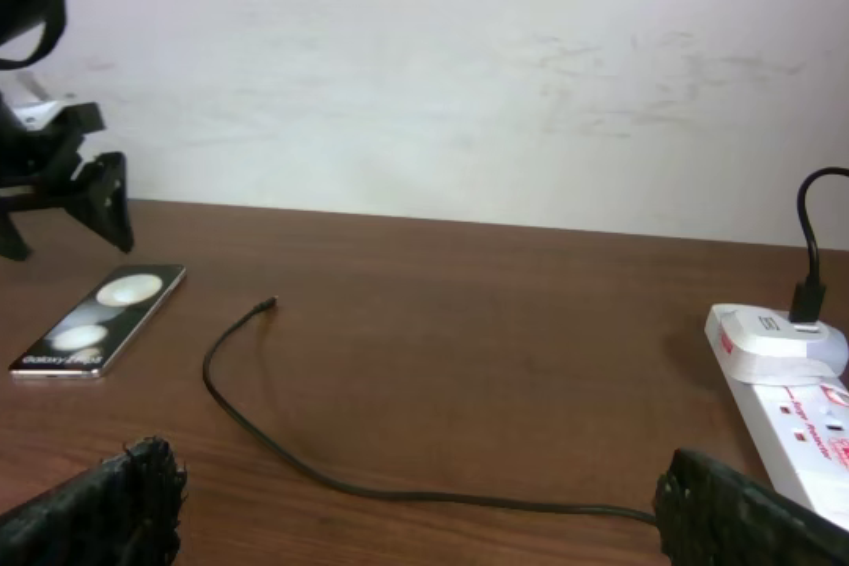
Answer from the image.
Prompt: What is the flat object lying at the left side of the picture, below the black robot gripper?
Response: It is a smartphone.

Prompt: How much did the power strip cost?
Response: I can't tell the power strip's price from the photo.

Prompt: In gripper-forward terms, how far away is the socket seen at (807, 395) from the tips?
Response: approximately 7.5 in

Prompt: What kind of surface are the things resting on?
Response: They are resting on a brown wood-look tabletop.

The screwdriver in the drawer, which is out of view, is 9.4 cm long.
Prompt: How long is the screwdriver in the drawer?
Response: The screwdriver in the drawer is 9.4 cm long.

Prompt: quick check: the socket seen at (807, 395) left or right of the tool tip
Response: right

